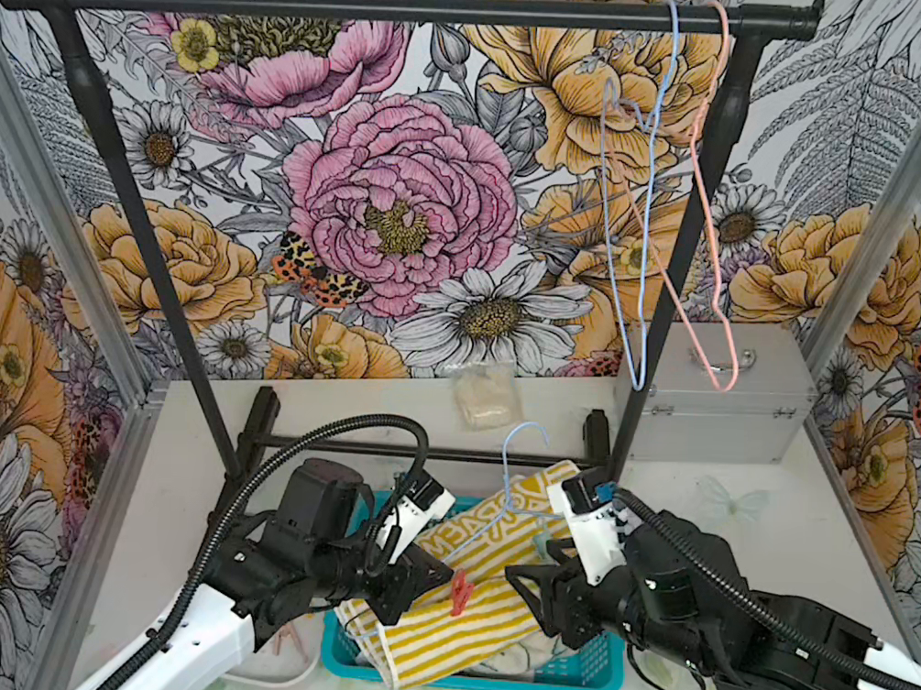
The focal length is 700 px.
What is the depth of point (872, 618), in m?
0.97
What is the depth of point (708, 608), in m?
0.49
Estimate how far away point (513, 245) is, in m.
1.06
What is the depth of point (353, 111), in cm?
91.1
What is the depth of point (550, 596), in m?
0.59
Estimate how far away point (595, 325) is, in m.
1.18
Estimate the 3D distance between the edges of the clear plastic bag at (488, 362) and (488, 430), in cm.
13.6
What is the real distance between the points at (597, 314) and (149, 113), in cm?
72.5
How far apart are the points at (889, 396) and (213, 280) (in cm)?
105.5
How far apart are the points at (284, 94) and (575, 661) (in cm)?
82.1
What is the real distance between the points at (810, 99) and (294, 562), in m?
0.88
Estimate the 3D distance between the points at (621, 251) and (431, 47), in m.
0.41
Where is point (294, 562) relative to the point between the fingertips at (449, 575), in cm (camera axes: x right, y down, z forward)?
-13.5, -4.0, -15.8
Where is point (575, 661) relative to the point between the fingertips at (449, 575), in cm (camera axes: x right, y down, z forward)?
16.5, 13.8, 14.4
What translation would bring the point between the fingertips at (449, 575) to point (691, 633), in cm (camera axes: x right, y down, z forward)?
17.8, 0.0, -24.0
